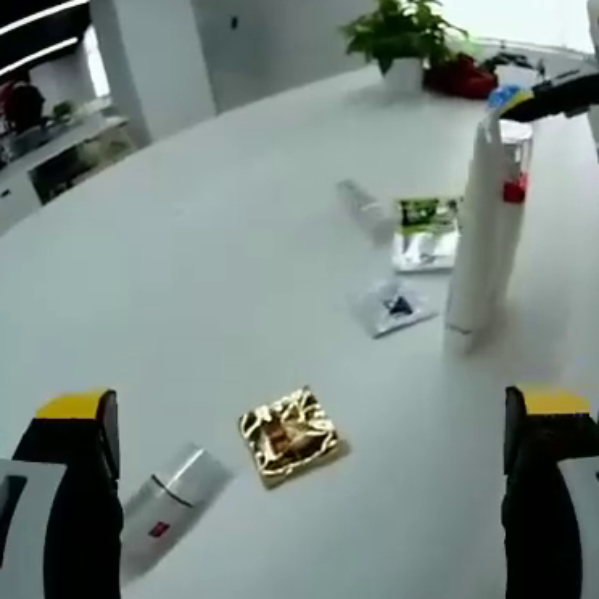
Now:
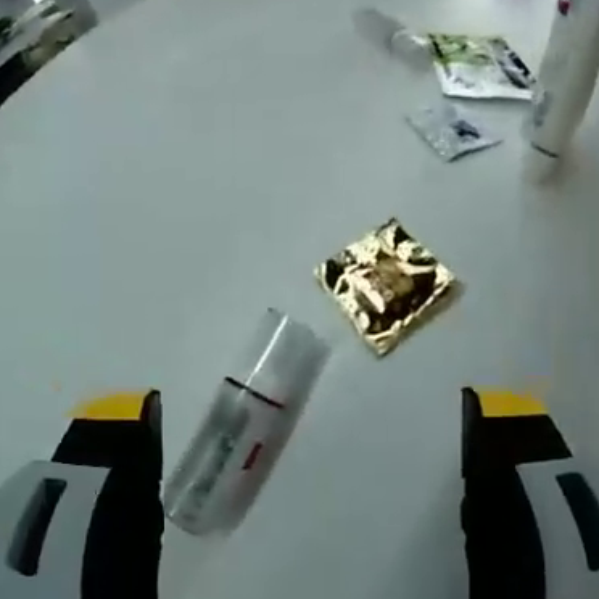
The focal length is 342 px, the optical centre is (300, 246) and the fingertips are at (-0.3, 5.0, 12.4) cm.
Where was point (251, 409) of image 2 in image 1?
[166, 501]
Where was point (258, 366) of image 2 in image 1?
[176, 476]
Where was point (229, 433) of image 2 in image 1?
[148, 512]
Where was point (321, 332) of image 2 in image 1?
[227, 463]
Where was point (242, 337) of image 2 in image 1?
[170, 453]
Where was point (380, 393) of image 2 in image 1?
[264, 516]
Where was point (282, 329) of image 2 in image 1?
[197, 456]
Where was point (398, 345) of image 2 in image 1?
[285, 482]
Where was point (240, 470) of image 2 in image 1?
[151, 538]
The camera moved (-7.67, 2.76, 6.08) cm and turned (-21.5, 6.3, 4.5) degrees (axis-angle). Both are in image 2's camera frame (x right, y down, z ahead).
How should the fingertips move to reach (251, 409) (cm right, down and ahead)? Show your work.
Match in image 1: (166, 501)
Lens distortion: too large to triangulate
Depth ≈ 14.1 cm
Right of the camera ≈ -2.2 cm
Down from the camera ≈ 7.3 cm
From the fingertips = (right, down, depth) − fingertips = (-2.2, 7.3, 14.1) − (-0.3, 5.0, 12.4) = (-1.9, 2.3, 1.7) cm
Would closing now pinch that exact spot? no
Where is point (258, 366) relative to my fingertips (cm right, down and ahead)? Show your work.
Match in image 1: (176, 476)
Lens distortion: too large to triangulate
Depth ≈ 15.4 cm
Right of the camera ≈ -2.0 cm
Down from the camera ≈ 5.6 cm
From the fingertips = (right, down, depth) − fingertips = (-2.0, 5.6, 15.4) − (-0.3, 5.0, 12.4) = (-1.7, 0.6, 3.0) cm
Would closing now pinch that exact spot? no
